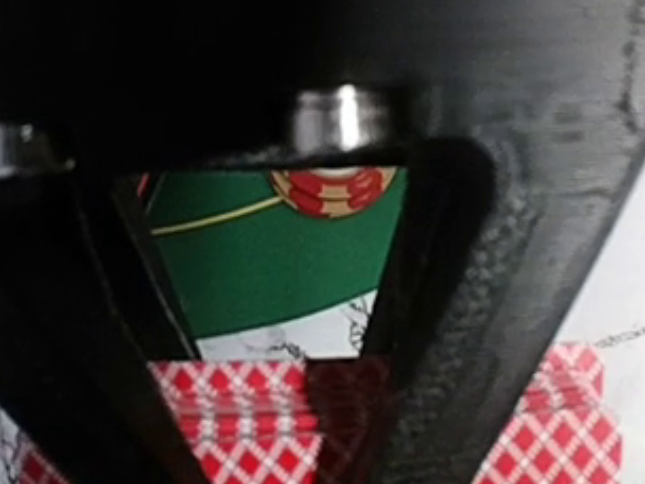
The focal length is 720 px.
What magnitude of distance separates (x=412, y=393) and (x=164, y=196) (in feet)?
0.614

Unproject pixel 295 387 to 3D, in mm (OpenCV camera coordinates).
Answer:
(-3, 15, 71)

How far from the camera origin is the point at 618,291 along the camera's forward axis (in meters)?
0.205

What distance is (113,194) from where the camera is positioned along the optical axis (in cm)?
7.5

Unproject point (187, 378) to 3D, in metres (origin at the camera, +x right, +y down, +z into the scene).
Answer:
(-0.014, 0.014, 0.073)

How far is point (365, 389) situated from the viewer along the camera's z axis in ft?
0.231

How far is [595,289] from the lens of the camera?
207 mm

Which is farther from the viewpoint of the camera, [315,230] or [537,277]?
[315,230]

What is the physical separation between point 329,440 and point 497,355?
0.079ft

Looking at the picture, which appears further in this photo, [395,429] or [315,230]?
[315,230]

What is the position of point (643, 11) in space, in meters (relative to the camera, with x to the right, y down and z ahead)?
(0.018, -0.013, 0.036)

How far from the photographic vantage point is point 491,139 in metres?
0.040

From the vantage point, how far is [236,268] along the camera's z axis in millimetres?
225

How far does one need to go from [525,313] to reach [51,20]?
0.115 ft

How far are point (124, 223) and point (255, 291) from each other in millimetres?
150

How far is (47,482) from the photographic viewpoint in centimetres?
6.9

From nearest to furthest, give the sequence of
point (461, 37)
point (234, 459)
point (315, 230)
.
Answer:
point (461, 37)
point (234, 459)
point (315, 230)

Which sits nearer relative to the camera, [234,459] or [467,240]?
[467,240]

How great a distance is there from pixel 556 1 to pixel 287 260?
188 millimetres

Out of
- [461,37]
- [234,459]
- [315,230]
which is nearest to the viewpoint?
[461,37]

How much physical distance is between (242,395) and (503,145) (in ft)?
0.135

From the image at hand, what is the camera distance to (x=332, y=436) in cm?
6.7

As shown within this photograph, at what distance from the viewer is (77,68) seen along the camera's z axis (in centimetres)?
3.8
